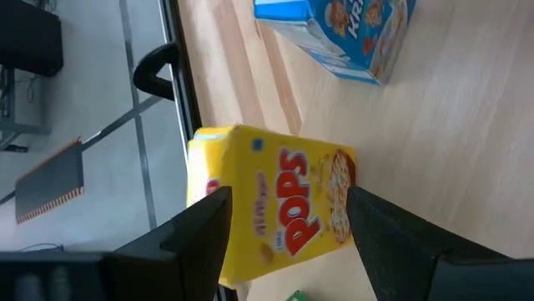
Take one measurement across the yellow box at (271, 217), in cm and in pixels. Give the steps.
Physical span: about 7.4 cm
Edge pixels: (271, 131), (271, 272)
Span in pixels = 272 - 131 = 141 px
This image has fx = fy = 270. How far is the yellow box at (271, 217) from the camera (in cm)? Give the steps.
Depth = focal length * physical span / span in pixels = 270 * 7.4 / 141 = 14.2 cm
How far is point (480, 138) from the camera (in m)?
0.181
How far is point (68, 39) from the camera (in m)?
2.664
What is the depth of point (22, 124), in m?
2.760
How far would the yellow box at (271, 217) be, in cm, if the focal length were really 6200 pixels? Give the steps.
Depth = focal length * physical span / span in pixels = 6200 * 7.4 / 141 = 325.4 cm
